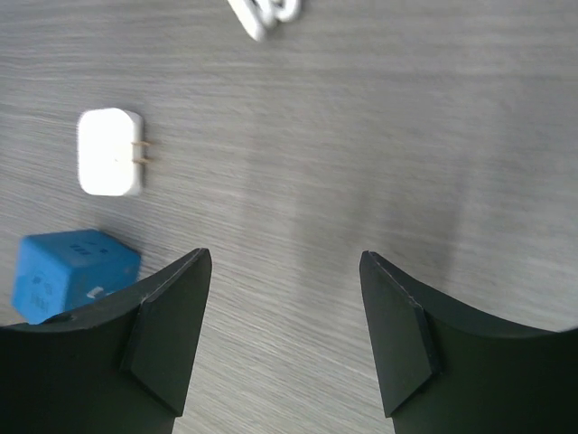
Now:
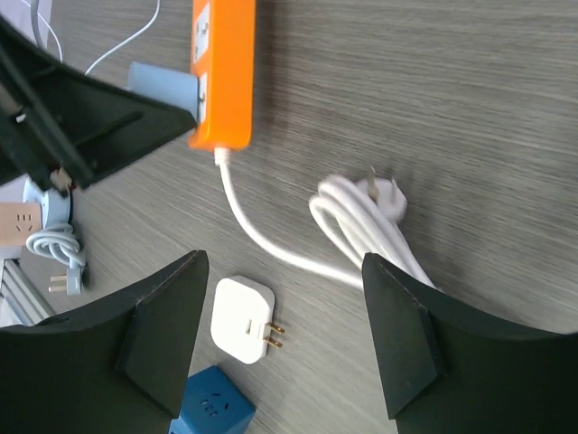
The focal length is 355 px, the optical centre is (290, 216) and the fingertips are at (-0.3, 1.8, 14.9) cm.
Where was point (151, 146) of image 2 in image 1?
out of view
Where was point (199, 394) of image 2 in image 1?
[69, 242]
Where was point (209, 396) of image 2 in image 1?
[81, 243]
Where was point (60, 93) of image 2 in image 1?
out of view
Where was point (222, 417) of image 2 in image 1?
[98, 256]
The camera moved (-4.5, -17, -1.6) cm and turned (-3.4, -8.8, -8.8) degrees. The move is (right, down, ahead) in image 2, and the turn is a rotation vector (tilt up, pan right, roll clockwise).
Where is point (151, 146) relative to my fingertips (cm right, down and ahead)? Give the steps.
In image 1: out of view, so can't triangulate
Depth by eye ≈ 22.6 cm
Right of the camera = (x - centre x) × depth / focal length = (151 - 290) × 22.6 / 355 = -8.8 cm
Down from the camera = (y - centre y) × depth / focal length = (146 - 216) × 22.6 / 355 = -4.5 cm
Offset = (right, down, depth) - fingertips = (-8.8, -4.5, 22.6) - (-0.3, 1.8, 14.9) = (-8.5, -6.3, 7.7) cm
Between the fingers? no
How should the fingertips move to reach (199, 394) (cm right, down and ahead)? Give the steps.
In image 1: (69, 242)
Lens distortion: small
Corrected for the turn = (69, 242) rotated by (3.4, 8.8, 8.8) degrees = (139, 192)
Shift in y = 192 - 394 = -202 px
Pixels from centre = 192 - 216 = -24 px
Depth = (focal length × move down - pixels from centre × move ahead) / shift = (355 × (-17) - (-24) × (-1.6)) / (-202) = (-6035 - 38.4) / (-202) = -6073.4 / (-202) = 30.1 cm
Right of the camera ≈ -7.8 cm
Down from the camera ≈ 15.3 cm
Offset = (right, down, depth) - fingertips = (-7.8, 15.3, 30.1) - (-0.3, 1.8, 14.9) = (-7.5, 13.5, 15.2) cm
Between the fingers? no
